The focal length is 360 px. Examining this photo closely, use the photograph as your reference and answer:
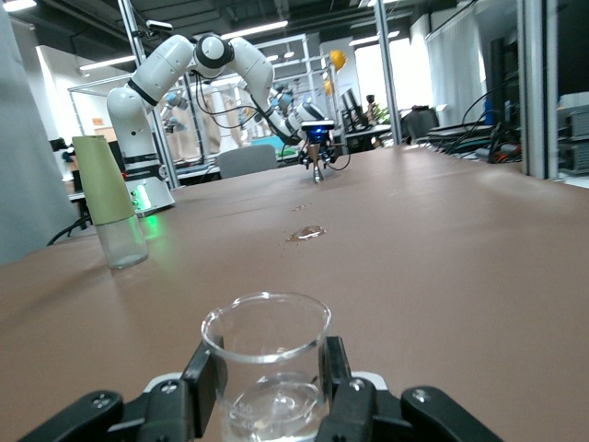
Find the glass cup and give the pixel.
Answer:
(268,322)

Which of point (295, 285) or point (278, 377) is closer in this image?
point (278, 377)

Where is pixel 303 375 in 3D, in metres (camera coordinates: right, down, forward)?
(0.002, 0.057, 0.133)

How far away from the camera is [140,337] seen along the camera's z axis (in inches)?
14.81

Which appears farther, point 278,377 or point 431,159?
point 431,159

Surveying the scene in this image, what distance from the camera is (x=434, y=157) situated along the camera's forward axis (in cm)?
116.8

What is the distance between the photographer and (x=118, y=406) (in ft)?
0.347

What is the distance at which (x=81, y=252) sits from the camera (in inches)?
32.46

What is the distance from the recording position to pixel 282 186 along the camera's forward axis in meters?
1.212

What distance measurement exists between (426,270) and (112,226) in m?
0.517

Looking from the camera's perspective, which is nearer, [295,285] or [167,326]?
[167,326]

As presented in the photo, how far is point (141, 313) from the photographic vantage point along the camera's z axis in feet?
1.430

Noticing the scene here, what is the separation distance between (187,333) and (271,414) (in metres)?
0.256

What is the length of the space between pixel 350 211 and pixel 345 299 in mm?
368

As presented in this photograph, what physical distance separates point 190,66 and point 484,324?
3.868 feet

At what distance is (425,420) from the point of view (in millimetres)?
97

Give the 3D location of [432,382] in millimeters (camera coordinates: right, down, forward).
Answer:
(90, 107, 236)

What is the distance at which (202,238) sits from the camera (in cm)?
73.4
